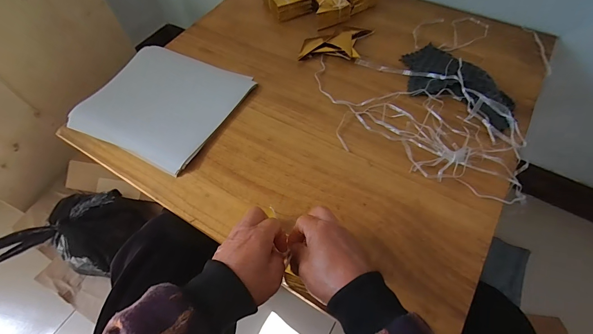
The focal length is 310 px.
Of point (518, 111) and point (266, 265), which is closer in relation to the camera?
point (266, 265)

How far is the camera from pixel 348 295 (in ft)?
0.89

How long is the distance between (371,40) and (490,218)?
389 mm

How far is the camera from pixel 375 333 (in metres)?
0.25

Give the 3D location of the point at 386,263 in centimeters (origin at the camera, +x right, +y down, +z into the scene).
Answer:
(11.2, 12.1, 39.0)

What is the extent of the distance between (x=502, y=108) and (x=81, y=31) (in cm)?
108.0

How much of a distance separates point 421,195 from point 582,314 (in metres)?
0.78

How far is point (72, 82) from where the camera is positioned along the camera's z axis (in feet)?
3.08

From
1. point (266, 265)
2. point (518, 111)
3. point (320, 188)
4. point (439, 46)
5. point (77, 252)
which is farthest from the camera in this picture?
point (77, 252)

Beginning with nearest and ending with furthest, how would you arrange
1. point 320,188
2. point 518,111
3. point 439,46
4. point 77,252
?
point 320,188, point 518,111, point 439,46, point 77,252

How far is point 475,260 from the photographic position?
1.258 feet

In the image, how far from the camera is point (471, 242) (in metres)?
0.40

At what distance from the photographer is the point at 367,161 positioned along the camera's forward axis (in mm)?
469

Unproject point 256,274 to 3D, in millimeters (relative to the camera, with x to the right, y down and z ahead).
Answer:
(-38, 102, 297)

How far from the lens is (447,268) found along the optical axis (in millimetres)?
383

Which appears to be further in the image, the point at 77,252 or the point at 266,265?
the point at 77,252

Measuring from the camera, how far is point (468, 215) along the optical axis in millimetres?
413

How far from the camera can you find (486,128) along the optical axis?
47.9 centimetres

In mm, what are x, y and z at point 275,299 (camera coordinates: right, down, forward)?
(-53, 339, 800)

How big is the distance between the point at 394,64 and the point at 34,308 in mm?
1083

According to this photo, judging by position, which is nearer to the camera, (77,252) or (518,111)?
(518,111)

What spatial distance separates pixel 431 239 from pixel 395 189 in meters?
0.08

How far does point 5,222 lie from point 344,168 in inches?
41.06
